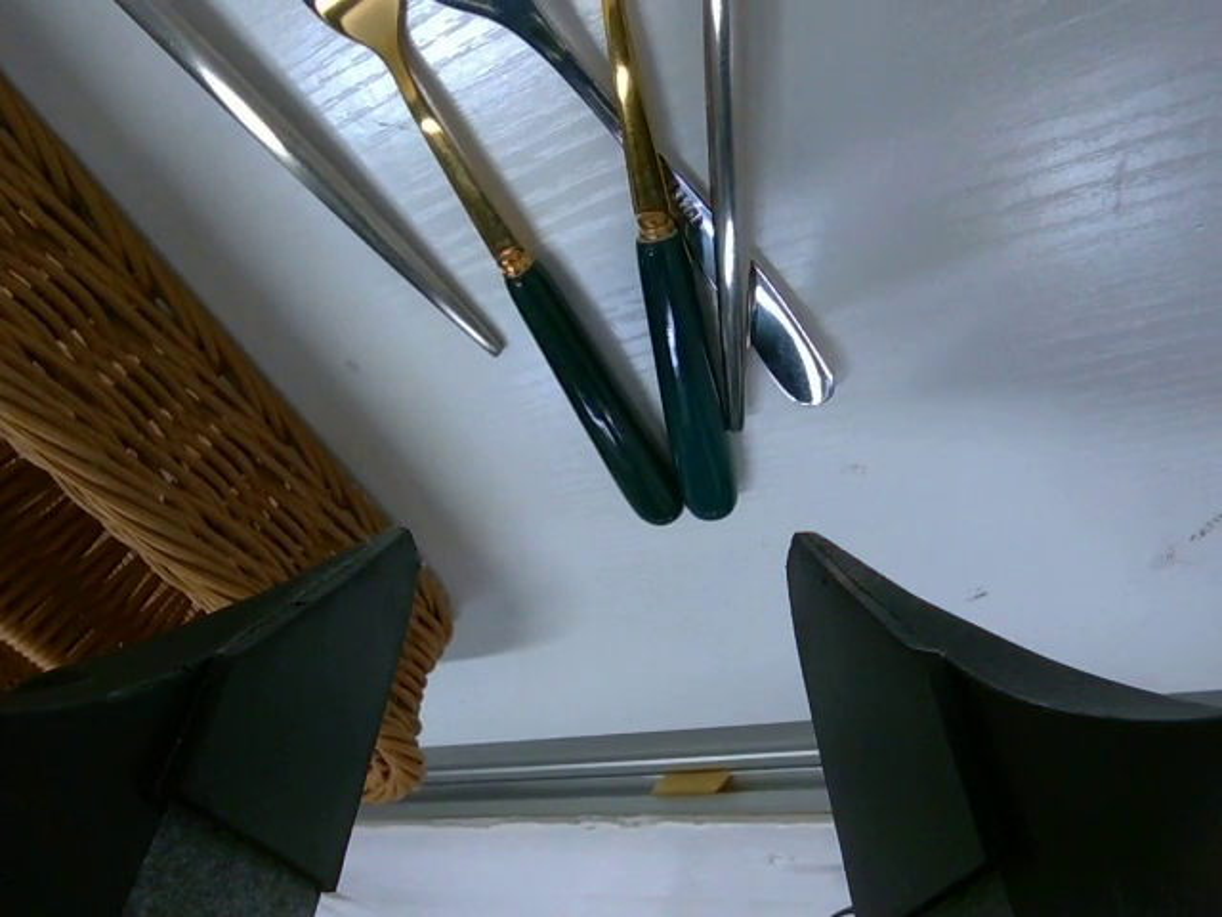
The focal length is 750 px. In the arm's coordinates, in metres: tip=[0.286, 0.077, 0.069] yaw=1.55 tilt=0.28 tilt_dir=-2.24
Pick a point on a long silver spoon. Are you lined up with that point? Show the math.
Long silver spoon: at (783, 344)
Going straight down, the gripper lands at: (652, 396)
Error right in the image ≈ 0.031 m
Error up in the image ≈ 0.018 m
Image right, in the arm's axes = (cos(yaw), sin(yaw)) = (cos(1.55), sin(1.55)) = (0.021, 1.000)
Image up, in the arm's axes = (-sin(yaw), cos(yaw)) = (-1.000, 0.021)
Move = error right × image right + error up × image up = 0.031 × (0.021, 1.000) + 0.018 × (-1.000, 0.021) = (-0.017, 0.031) m
New position = tip + move = (0.286, 0.077) + (-0.017, 0.031) = (0.269, 0.108) m
Length of the move = √((-0.017)² + 0.031²) = 0.035 m
Lined up (within 0.02 m)? 0.035 ≥ 0.02, so no
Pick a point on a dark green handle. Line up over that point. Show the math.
Dark green handle: at (638, 467)
Going straight down, the gripper lands at: (652, 396)
Error right in the image ≈ -0.003 m
Error up in the image ≈ -0.023 m
Image right, in the arm's axes = (cos(yaw), sin(yaw)) = (cos(1.55), sin(1.55)) = (0.021, 1.000)
Image up, in the arm's axes = (-sin(yaw), cos(yaw)) = (-1.000, 0.021)
Move = error right × image right + error up × image up = -0.003 × (0.021, 1.000) + (-0.023) × (-1.000, 0.021) = (0.023, -0.003) m
New position = tip + move = (0.286, 0.077) + (0.023, -0.003) = (0.309, 0.074) m
Length of the move = √(0.023² + (-0.003)²) = 0.023 m
Lined up already (within 0.02 m)? 0.023 ≥ 0.02, so no
